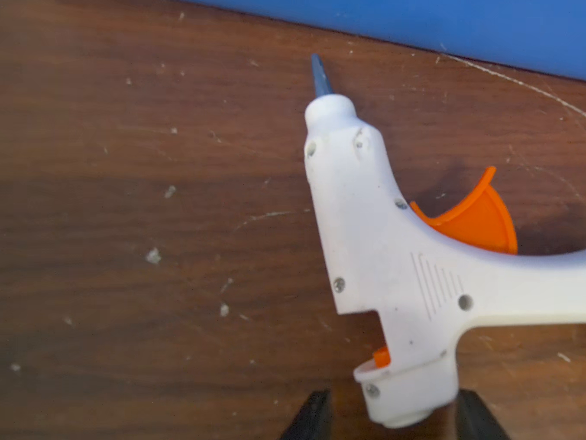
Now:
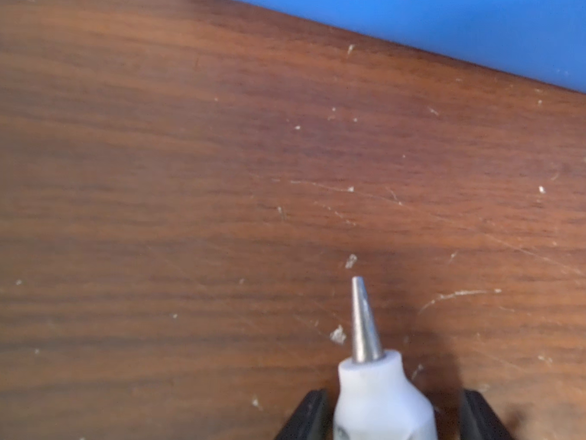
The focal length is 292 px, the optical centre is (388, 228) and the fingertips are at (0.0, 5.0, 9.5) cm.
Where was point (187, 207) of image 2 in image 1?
[17, 153]
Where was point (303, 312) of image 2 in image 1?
[122, 238]
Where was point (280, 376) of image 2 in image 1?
[96, 296]
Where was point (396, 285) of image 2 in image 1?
[212, 210]
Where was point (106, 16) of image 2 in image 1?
out of view
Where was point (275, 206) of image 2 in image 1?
[101, 149]
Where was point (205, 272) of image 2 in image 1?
[30, 208]
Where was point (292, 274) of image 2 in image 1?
[113, 205]
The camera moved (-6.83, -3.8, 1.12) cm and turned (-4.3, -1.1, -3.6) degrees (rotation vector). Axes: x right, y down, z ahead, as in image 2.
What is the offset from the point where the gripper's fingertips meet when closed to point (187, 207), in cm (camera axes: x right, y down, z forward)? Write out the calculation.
Same point in image 1: (17, 153)
Lens distortion: small
Corrected for the turn = (17, 153) rotated by (4.3, 1.1, 3.6) degrees = (28, 108)
Parallax in x = 28 - 187 = -159 px
Pixels from centre = 28 - 388 = -360 px
Depth = (focal length * move right - pixels from centre * move ahead) / parallax = (292 * (-6.83) - (-360) * 1.12) / (-159) = (-1994.36 - (-403.2)) / (-159) = -1591.16 / (-159) = 10.0 cm
Right of the camera = (x - centre x) * depth / focal length = (187 - 388) * 10.0 / 292 = -6.9 cm
Down from the camera = (y - centre y) * depth / focal length = (207 - 228) * 10.0 / 292 = -0.7 cm
From the fingertips = (right, down, depth) - fingertips = (-6.9, -0.7, 10.0) - (0.0, 5.0, 9.5) = (-6.9, -5.7, 0.5) cm
Between the fingers? no
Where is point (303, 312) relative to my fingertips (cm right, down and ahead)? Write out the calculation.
Same point in image 1: (122, 238)
Lens distortion: small
Corrected for the turn = (122, 238) rotated by (4.3, 1.1, 3.6) degrees = (132, 200)
Parallax in x = 132 - 303 = -171 px
Pixels from centre = 132 - 388 = -256 px
Depth = (focal length * move right - pixels from centre * move ahead) / parallax = (292 * (-6.83) - (-256) * 1.12) / (-171) = (-1994.36 - (-286.72)) / (-171) = -1707.64 / (-171) = 10.0 cm
Right of the camera: about -2.9 cm
Down from the camera: about 2.7 cm
From the fingertips = (right, down, depth) - fingertips = (-2.9, 2.7, 10.0) - (0.0, 5.0, 9.5) = (-2.9, -2.3, 0.5) cm
Between the fingers? no
